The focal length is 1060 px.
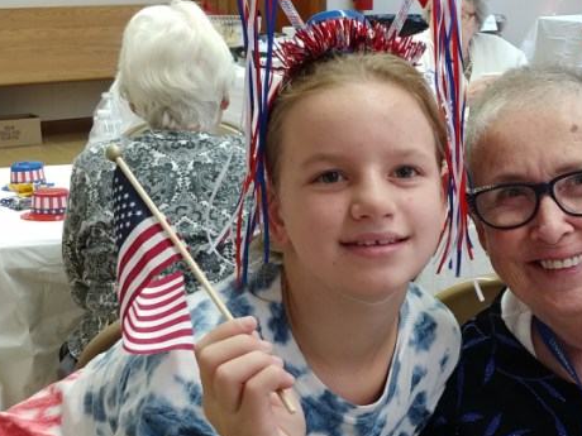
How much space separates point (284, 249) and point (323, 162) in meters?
0.13

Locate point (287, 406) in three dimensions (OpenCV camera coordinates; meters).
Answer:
(0.00, 0.16, 0.91)

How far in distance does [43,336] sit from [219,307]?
5.91 ft

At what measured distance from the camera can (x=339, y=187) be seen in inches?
40.2

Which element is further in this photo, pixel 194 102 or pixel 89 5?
pixel 89 5

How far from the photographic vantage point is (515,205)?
1163mm

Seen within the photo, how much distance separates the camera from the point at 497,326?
125cm

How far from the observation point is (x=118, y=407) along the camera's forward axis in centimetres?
110

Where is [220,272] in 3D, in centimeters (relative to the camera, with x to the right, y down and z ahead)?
(-14, 11, 225)

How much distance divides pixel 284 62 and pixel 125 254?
0.91 ft

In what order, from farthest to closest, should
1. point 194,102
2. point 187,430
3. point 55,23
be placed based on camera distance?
point 55,23
point 194,102
point 187,430

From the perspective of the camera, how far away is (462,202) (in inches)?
45.1

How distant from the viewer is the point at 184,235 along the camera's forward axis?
2236 mm

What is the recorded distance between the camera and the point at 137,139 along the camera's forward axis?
7.74ft

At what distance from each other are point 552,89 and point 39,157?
6628 mm

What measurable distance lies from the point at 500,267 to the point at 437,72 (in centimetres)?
23

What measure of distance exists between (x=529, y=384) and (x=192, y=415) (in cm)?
40

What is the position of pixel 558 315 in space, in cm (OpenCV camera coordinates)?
(30, 11, 115)

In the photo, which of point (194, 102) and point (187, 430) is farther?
point (194, 102)

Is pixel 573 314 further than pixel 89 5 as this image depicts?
No

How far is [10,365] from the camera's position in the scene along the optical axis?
106 inches

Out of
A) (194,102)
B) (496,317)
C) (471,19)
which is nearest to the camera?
(496,317)

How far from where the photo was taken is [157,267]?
1154 millimetres
